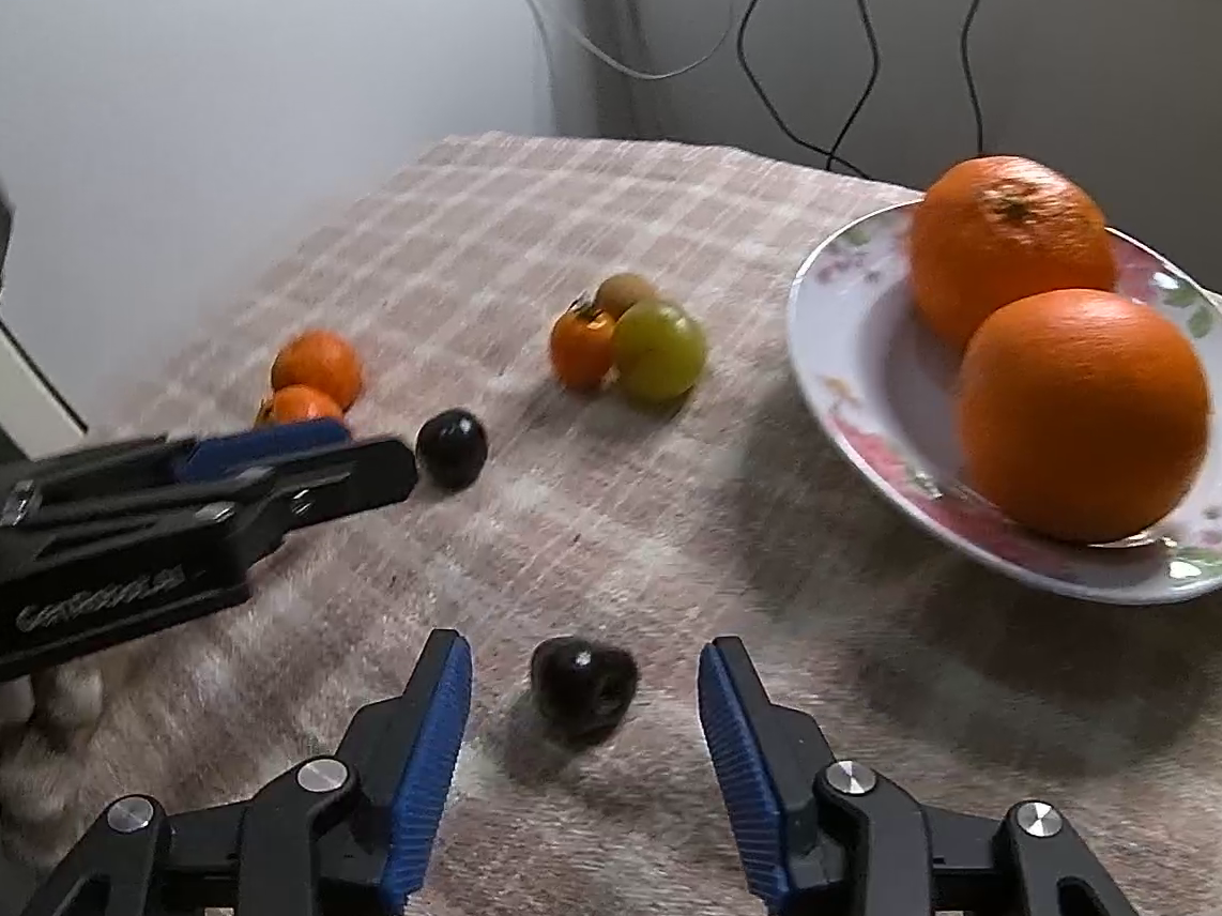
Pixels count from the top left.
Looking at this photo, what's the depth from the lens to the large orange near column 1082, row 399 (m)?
0.112
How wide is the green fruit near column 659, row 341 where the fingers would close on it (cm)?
3.1
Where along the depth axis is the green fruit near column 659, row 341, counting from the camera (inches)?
8.3
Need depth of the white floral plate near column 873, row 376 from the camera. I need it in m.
0.191
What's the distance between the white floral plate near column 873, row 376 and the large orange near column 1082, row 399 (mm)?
82
